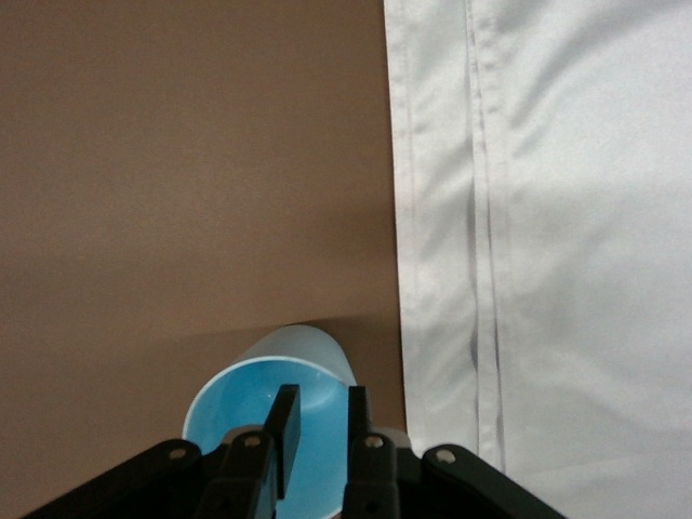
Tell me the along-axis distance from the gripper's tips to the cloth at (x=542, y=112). I'd say 7.8 cm.
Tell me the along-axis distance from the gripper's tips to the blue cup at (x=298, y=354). I'd say 1.3 cm.
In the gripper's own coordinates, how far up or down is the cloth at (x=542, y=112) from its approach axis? The gripper's vertical error to the cloth at (x=542, y=112), expressed in its own frame, is 13.9 cm up.
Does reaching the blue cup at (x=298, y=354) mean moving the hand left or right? My answer: left.
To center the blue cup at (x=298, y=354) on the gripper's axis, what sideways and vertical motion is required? You'd move 1.1 cm to the left and 2.4 cm up.
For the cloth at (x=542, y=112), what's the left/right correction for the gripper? Estimate: 11.6 cm to the right.
